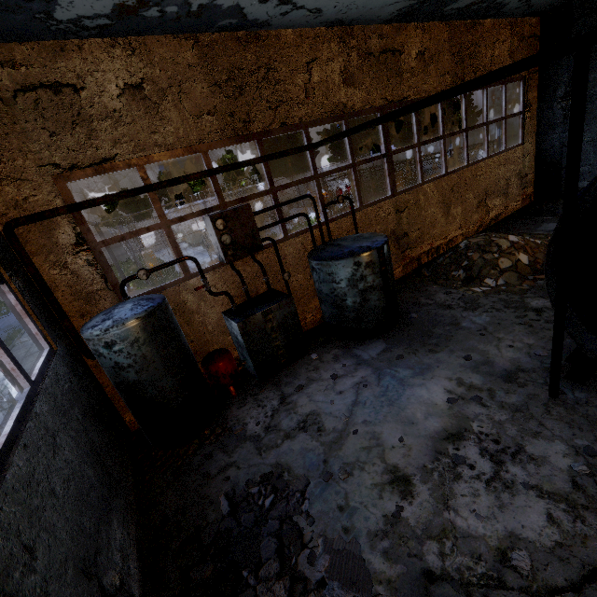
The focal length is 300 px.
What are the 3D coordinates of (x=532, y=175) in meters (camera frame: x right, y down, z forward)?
(10.52, -5.52, 13.44)

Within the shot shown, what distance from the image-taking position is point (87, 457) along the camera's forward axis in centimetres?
379

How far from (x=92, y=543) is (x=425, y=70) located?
12.4 meters

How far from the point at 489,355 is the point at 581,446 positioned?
2041 mm

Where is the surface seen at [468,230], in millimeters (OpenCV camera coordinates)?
(6666, -2648, 11688)

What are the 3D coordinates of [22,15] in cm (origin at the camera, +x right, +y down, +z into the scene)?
(-369, -379, 400)

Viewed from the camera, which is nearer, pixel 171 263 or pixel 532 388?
pixel 532 388

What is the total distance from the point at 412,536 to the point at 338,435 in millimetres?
1741

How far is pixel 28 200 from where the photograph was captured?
16.0 ft

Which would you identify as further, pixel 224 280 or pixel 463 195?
pixel 463 195

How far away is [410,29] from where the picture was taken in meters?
8.27

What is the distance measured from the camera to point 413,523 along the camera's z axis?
3.57 m

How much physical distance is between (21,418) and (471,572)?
4780 millimetres

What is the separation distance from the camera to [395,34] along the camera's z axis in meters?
8.04

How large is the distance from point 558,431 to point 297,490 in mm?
3715

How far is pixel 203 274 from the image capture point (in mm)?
6219

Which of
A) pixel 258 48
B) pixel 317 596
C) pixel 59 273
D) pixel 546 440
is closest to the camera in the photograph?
pixel 317 596

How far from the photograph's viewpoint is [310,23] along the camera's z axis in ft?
21.6

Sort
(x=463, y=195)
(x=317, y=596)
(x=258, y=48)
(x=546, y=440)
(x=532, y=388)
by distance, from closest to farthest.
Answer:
(x=317, y=596) < (x=546, y=440) < (x=532, y=388) < (x=258, y=48) < (x=463, y=195)

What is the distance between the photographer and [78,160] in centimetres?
512

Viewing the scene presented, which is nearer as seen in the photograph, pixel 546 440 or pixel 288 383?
pixel 546 440

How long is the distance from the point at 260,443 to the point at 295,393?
4.17 feet

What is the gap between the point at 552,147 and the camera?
41.4 ft
